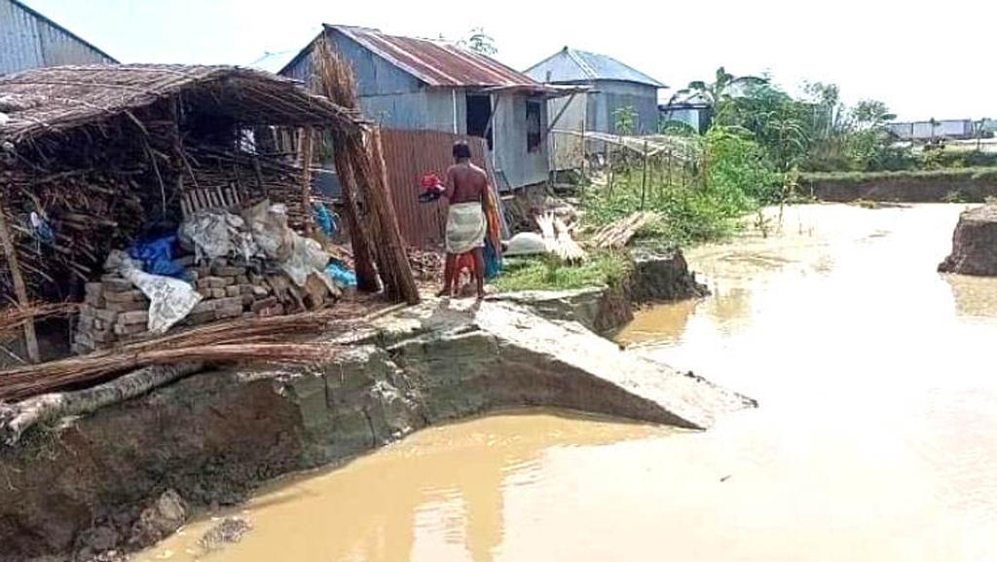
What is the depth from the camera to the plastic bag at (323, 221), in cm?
985.2
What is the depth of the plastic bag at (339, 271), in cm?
836.7
